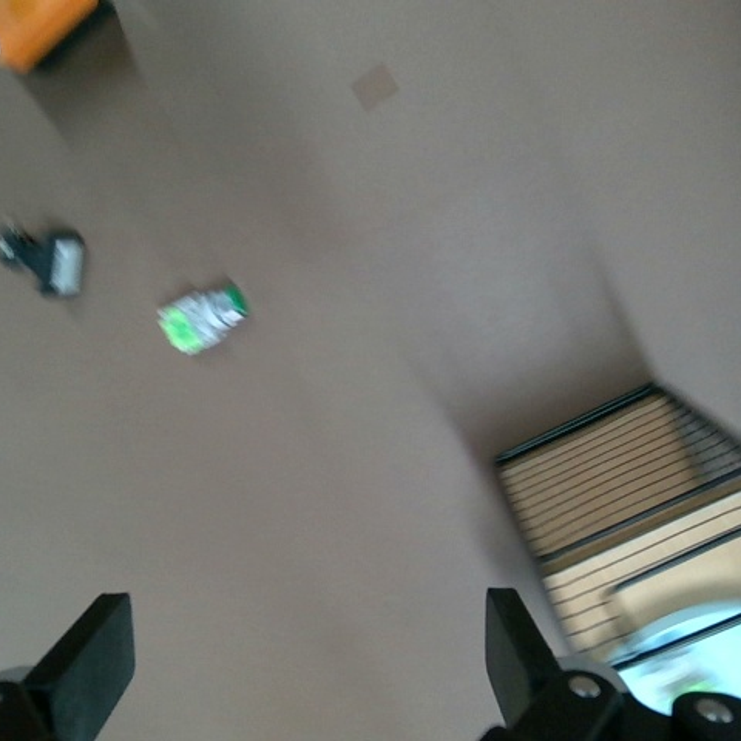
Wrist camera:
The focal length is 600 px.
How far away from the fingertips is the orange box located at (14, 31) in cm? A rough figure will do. 42 centimetres
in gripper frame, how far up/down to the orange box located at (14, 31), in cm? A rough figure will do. up 27 centimetres
